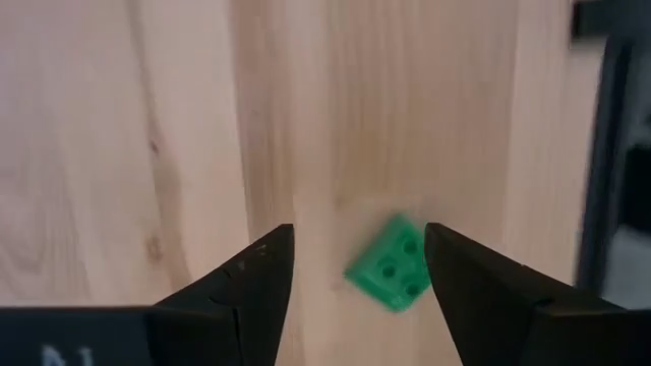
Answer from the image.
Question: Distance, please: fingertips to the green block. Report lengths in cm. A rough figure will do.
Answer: The Euclidean distance from the gripper fingertips to the green block is 7 cm.

